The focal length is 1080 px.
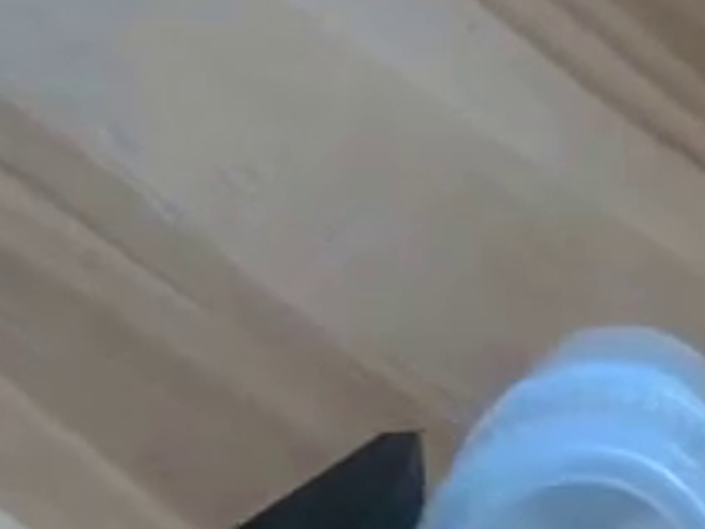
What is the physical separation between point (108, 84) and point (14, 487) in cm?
6.3

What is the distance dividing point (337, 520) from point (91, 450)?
0.320ft

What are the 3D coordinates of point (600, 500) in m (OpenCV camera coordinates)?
(0.023, 0.022, 0.098)

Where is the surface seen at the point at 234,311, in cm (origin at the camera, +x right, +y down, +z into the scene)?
(-1.6, 0.7, 16.6)

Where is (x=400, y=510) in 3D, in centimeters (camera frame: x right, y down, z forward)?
(0.4, 2.1, 9.2)

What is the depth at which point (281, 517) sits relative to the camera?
0.09m

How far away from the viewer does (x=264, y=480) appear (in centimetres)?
16.6

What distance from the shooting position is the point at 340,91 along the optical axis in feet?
0.52

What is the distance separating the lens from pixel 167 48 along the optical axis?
167 mm

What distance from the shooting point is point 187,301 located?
16.8 cm

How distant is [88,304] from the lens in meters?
0.17

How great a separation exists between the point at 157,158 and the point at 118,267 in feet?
0.06

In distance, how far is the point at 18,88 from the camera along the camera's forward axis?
0.17m

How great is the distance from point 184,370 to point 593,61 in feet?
0.25

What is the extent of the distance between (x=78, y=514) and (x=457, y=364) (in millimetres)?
64

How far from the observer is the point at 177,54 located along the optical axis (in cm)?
16.7

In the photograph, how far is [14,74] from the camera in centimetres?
17.5

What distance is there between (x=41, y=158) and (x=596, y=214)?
0.274 feet
